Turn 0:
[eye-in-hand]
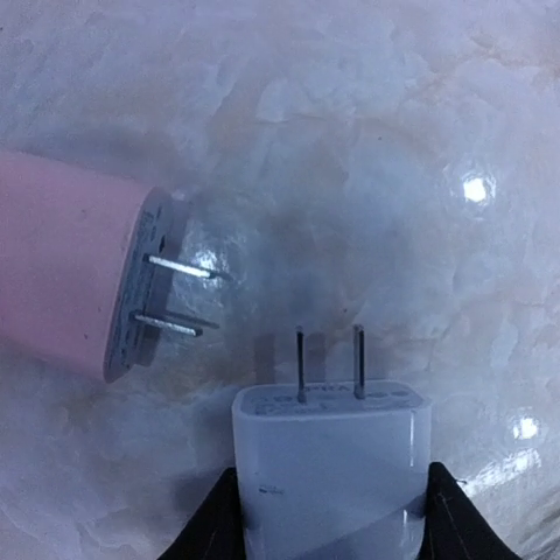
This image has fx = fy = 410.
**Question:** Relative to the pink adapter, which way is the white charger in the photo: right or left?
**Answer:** Right

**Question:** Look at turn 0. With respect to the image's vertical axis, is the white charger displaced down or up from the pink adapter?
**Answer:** Down

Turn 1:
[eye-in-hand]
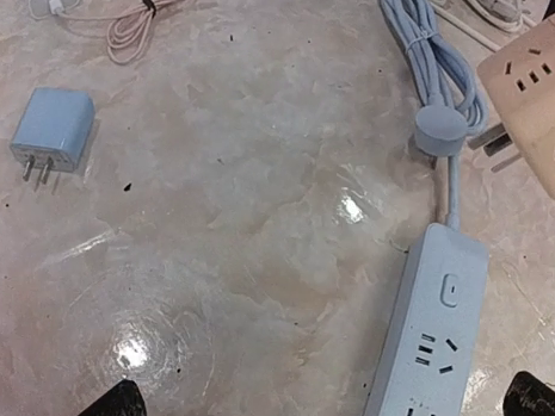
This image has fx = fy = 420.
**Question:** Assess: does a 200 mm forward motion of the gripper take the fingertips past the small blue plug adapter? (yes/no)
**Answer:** Yes

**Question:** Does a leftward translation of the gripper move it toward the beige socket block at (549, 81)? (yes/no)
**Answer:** No

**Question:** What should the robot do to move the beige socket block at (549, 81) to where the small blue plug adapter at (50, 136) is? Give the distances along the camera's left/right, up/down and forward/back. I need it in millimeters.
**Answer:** Left: 237 mm / down: 10 mm / forward: 62 mm

